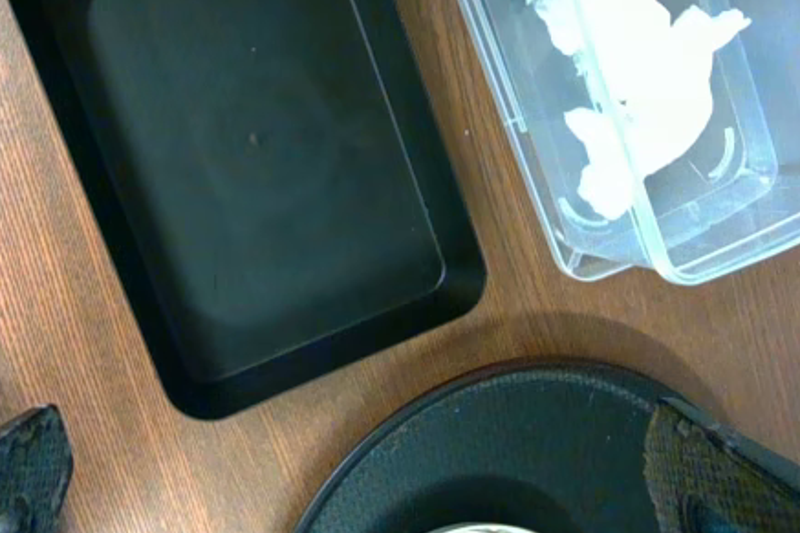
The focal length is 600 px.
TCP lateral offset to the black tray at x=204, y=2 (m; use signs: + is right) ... -0.090
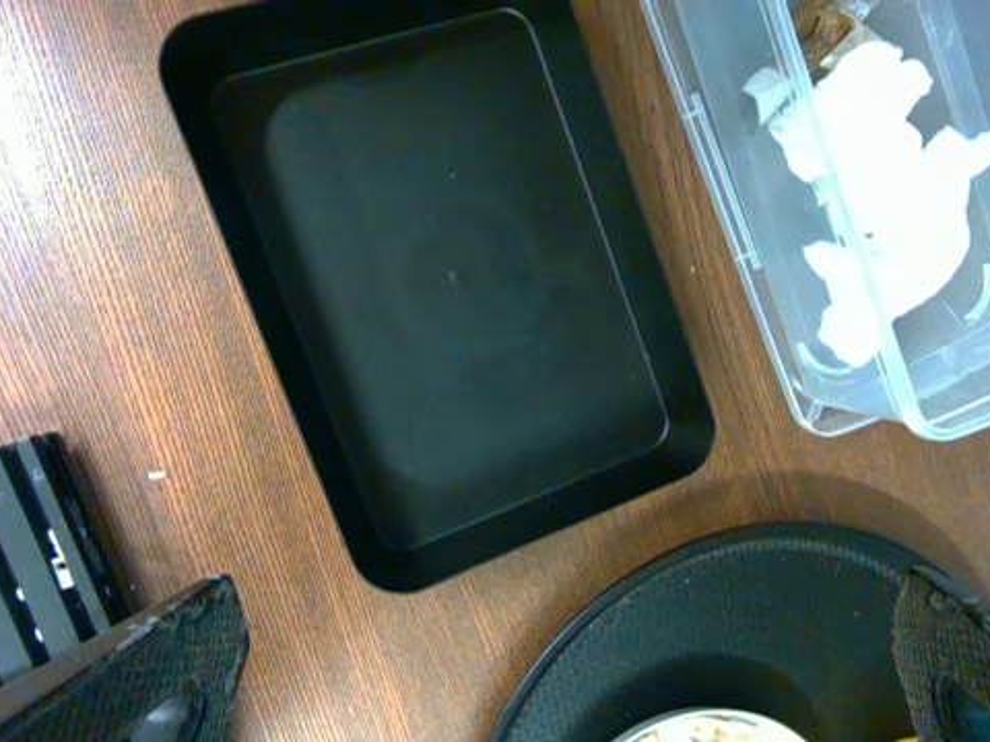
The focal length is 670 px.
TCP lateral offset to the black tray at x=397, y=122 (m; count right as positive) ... -0.090
